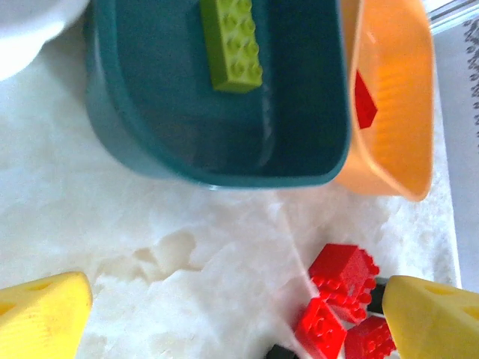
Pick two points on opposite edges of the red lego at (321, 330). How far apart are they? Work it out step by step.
Physical size ~ 3.7 cm
Edge pixels: (302, 346), (337, 318)
Size in pixels = sqrt((337 - 302)**2 + (346 - 318)**2) = 45 px
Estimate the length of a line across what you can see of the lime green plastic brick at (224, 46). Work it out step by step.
Physical size ~ 3.5 cm
Edge pixels: (206, 49), (255, 41)
Size in pixels = sqrt((255 - 206)**2 + (49 - 41)**2) = 50 px
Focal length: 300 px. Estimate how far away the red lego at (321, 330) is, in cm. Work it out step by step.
Depth = focal length * physical size / size in pixels = 300 * 3.7 / 45 = 24.7 cm
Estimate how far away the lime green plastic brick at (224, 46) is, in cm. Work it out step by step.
Depth = focal length * physical size / size in pixels = 300 * 3.5 / 50 = 21.0 cm
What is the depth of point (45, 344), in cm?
7.3
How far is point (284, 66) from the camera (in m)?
0.234
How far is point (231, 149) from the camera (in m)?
0.212
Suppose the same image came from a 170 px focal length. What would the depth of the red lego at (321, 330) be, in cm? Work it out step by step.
Depth = focal length * physical size / size in pixels = 170 * 3.7 / 45 = 14.0 cm
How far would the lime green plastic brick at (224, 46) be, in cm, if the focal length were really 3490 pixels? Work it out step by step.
Depth = focal length * physical size / size in pixels = 3490 * 3.5 / 50 = 244.3 cm
